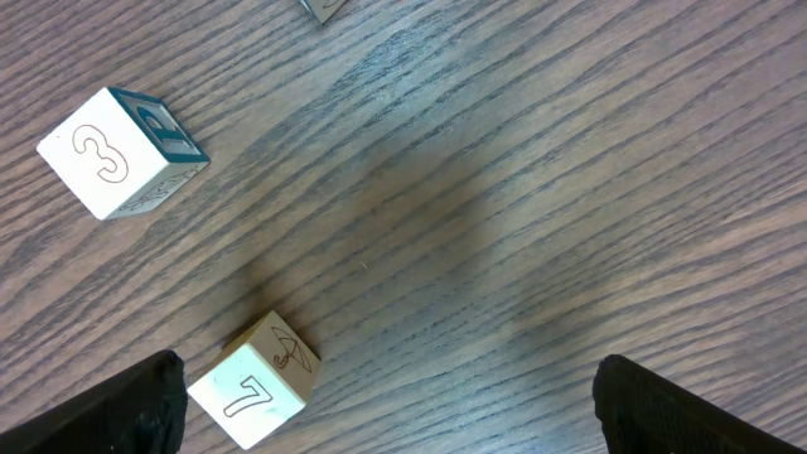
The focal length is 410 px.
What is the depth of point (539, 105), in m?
0.149
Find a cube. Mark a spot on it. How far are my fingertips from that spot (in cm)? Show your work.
Where the fingertips would meet: pixel (398, 375), depth ~ 9.5 cm
Cube: pixel (121, 151), depth ~ 12.3 cm
Forward = object depth - fingertip depth = 12.3 - 9.5 = 2.8 cm
Right of the fingertips ~ -8.4 cm
Down from the fingertips ~ -5.7 cm
Straight-line distance = sqrt(forward**2 + right**2 + down**2) = sqrt(2.8**2 + (-8.4)**2 + (-5.7)**2) = 10.5 cm
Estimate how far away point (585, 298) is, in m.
0.162
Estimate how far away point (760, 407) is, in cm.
17.0
